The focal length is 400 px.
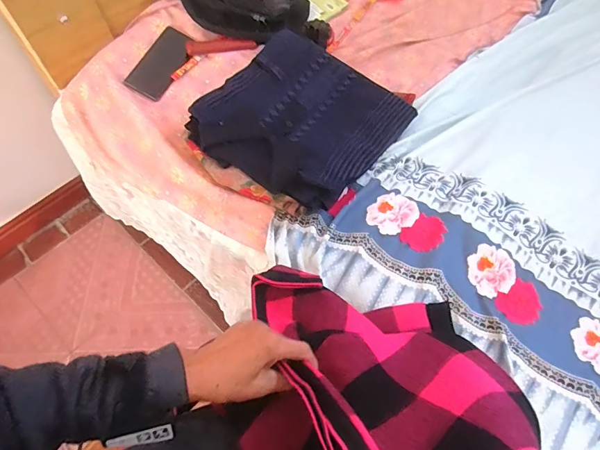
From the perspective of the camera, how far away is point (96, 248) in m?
1.147

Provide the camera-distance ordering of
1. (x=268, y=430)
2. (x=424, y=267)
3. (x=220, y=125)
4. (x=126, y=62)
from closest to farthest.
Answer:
(x=268, y=430), (x=424, y=267), (x=220, y=125), (x=126, y=62)

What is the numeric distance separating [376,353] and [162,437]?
10.00 inches

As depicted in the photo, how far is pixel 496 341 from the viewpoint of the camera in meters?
0.602

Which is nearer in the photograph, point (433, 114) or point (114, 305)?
point (433, 114)

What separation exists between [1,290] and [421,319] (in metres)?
1.111

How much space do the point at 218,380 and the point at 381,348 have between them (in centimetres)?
20.7

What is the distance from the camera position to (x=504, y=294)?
2.103 ft

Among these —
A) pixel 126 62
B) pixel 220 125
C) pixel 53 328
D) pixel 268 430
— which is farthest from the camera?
pixel 53 328

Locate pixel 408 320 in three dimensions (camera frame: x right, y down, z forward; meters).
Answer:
(0.158, 0.139, 0.585)

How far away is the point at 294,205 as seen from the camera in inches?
27.00

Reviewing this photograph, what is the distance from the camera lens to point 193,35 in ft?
2.718

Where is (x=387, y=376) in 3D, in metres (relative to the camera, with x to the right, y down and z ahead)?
(0.102, 0.177, 0.469)

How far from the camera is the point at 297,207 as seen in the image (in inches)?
27.02

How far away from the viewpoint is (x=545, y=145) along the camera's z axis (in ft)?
2.508

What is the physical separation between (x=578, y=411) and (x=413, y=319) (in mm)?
253

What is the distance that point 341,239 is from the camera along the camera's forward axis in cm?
67.0

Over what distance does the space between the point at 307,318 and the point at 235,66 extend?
546 mm

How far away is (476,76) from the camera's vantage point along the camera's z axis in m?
0.867

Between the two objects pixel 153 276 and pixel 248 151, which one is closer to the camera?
pixel 248 151

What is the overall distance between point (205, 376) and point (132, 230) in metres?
0.881

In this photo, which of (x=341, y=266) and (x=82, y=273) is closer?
(x=341, y=266)

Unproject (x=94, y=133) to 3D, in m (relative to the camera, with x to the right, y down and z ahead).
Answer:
(-0.401, -0.178, 0.783)
